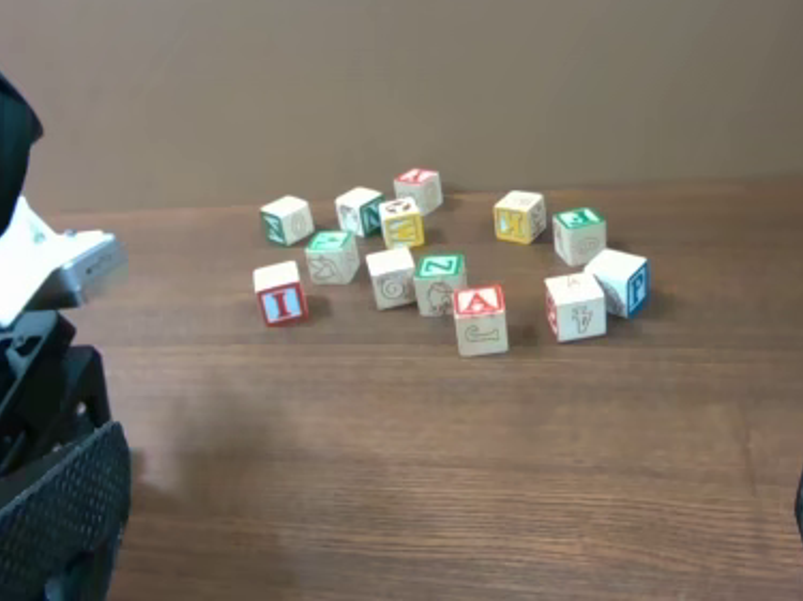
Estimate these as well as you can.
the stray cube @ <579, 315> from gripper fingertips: 33.0 cm.
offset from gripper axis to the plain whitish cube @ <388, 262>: 5.4 cm left / 15.8 cm down.
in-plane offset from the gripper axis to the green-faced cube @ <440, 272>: 1.8 cm left / 15.4 cm down.
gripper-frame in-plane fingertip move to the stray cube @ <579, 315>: 6.7 cm right / 15.6 cm down.
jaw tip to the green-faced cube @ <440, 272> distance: 36.5 cm.
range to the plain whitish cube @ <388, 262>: 48.1 cm.
